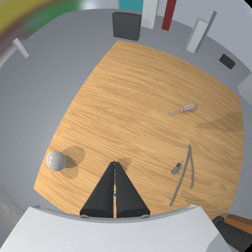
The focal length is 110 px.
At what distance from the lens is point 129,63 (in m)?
0.399

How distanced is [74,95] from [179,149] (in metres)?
1.307

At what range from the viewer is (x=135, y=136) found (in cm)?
31.2

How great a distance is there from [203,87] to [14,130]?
209.1cm

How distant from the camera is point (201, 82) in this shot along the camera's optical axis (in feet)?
1.306

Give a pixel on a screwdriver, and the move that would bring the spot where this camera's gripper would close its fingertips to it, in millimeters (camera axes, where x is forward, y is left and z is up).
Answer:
(185,108), offset (189, -209, 106)

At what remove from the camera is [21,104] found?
1.186 metres

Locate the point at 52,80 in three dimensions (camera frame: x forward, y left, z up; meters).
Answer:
(1.320, 1.071, 0.684)

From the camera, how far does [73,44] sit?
1.616 meters

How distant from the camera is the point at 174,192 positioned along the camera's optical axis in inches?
10.54

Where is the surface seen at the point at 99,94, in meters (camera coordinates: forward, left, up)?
(0.348, 0.083, 0.102)

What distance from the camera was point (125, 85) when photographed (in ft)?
1.190

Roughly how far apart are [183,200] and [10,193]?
2.023 m

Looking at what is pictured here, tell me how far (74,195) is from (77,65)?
1.699m

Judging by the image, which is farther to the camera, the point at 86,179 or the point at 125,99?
the point at 125,99

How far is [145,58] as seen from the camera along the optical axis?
0.413 metres

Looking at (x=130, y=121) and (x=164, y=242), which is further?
(x=130, y=121)

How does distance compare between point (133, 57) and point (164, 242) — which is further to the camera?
point (133, 57)

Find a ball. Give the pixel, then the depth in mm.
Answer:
(56, 160), 228 mm

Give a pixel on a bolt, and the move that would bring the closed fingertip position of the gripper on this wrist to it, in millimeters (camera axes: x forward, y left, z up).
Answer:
(176, 168), offset (138, -156, -68)
